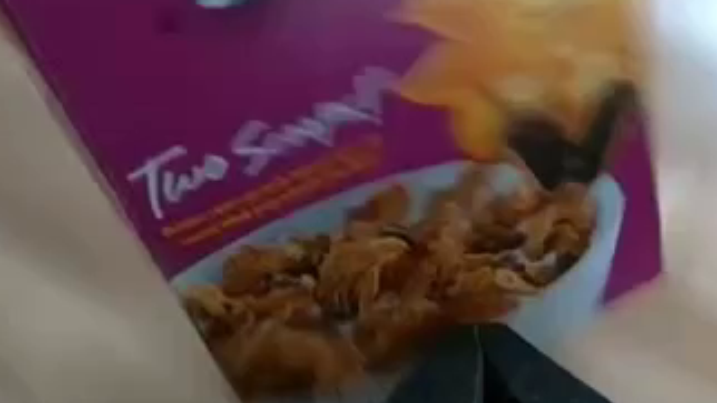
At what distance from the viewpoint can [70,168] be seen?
176 millimetres

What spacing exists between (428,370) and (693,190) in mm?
100

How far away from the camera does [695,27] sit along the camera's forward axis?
0.592 feet

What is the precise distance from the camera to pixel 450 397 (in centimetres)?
7.7

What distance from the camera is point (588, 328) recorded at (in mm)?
141

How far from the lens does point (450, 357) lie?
90mm

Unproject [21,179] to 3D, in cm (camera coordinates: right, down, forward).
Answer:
(-7.8, -0.5, 17.6)

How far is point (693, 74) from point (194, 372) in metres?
0.14

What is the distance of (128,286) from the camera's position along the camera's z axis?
0.519 feet

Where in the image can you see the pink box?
(355, 72)

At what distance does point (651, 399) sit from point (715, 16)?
0.10 metres

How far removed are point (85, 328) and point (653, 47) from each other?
148 mm

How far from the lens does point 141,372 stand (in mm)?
148

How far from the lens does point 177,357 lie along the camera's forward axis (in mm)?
149

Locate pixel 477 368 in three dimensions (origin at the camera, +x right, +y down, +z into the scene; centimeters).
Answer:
(1.5, 2.0, 8.7)
